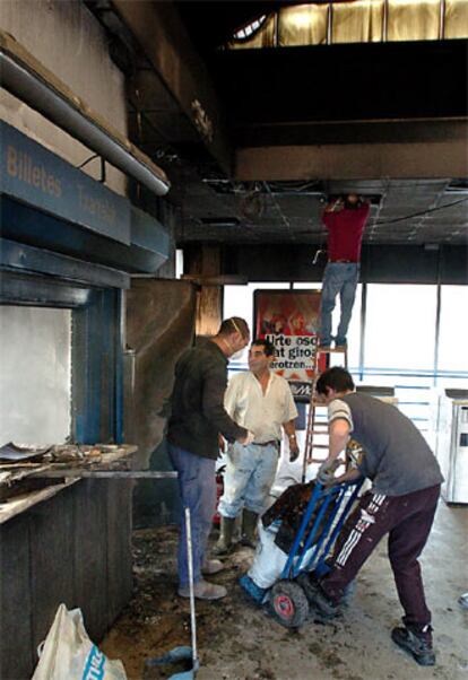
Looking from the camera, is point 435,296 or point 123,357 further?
point 435,296

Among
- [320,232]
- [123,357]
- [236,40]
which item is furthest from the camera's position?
[320,232]

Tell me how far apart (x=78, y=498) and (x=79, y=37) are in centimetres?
197

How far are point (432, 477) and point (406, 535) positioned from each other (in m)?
0.32

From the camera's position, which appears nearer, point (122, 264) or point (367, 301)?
point (122, 264)

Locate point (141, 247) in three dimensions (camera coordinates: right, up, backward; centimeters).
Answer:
(-38, 38, -214)

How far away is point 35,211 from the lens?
144 cm

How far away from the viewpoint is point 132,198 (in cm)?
333

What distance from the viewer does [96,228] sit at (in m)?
1.68

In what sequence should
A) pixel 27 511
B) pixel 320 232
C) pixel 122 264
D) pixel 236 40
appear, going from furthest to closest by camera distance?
pixel 320 232 > pixel 236 40 > pixel 122 264 > pixel 27 511

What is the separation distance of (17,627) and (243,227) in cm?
589

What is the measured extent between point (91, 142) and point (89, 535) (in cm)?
172

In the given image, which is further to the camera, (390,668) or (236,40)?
(236,40)

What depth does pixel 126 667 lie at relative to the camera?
2338 mm

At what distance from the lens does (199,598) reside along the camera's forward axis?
9.65 ft

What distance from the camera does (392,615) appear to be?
112 inches

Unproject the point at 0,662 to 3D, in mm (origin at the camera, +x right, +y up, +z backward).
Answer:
(-771, -1065, -1724)

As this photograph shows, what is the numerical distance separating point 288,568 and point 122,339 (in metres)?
1.47

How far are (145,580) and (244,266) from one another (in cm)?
597

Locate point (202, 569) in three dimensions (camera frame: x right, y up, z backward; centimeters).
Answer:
(-19, -144, -327)

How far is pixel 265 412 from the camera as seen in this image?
11.9 ft

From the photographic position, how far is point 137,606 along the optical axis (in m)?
2.84

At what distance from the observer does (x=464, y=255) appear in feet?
26.6
